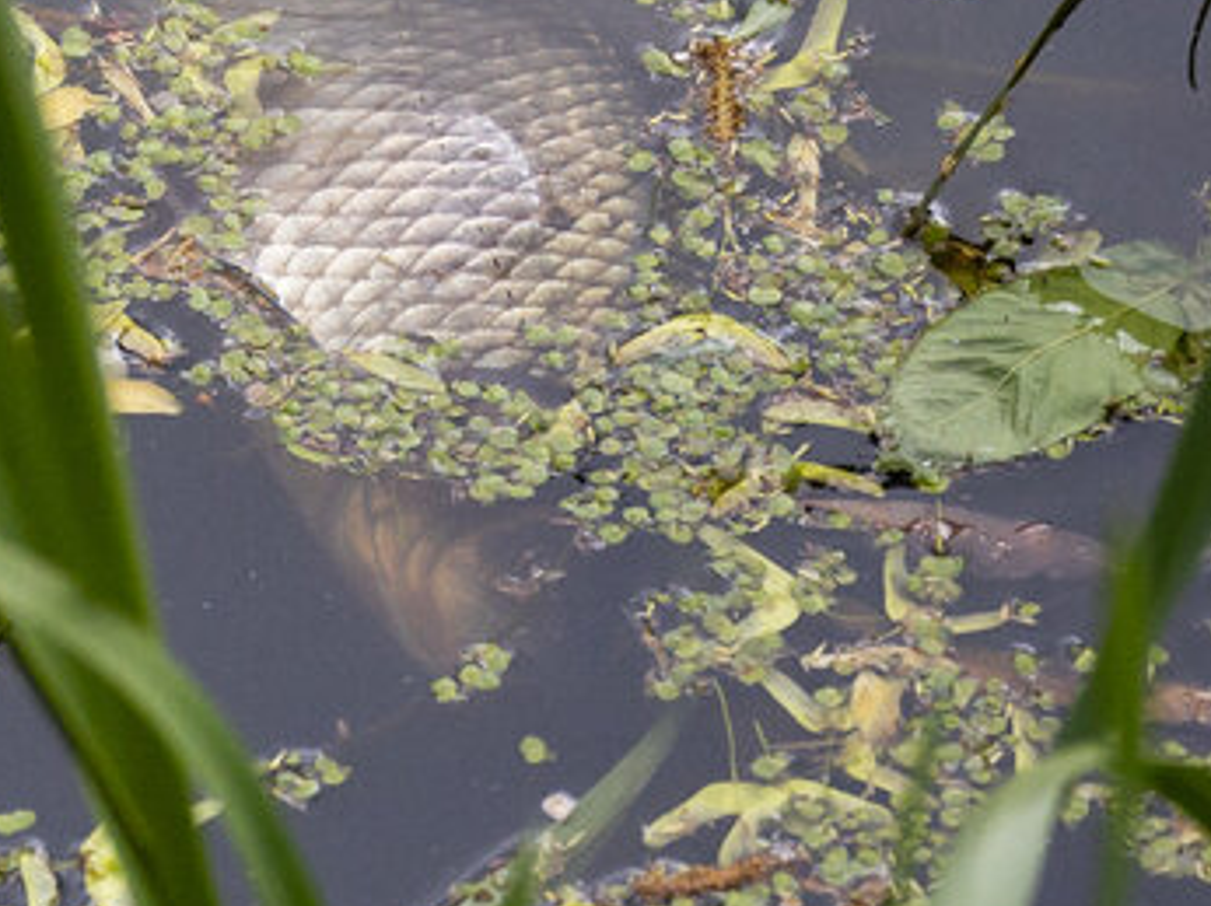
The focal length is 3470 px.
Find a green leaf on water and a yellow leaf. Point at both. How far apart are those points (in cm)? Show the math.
Green leaf on water: pixel (1048, 358), depth ≈ 106.9 cm
Yellow leaf: pixel (708, 334), depth ≈ 109.6 cm
Gap in the image plane ≈ 10.3 cm
Depth gap = 109.6 - 106.9 = 2.7 cm
Total distance = √(gap in the image plane² + depth gap²) = √(10.3² + 2.7²) = 10.6 cm
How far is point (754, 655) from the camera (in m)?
1.019
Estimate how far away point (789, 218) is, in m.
1.131
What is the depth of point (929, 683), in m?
1.016
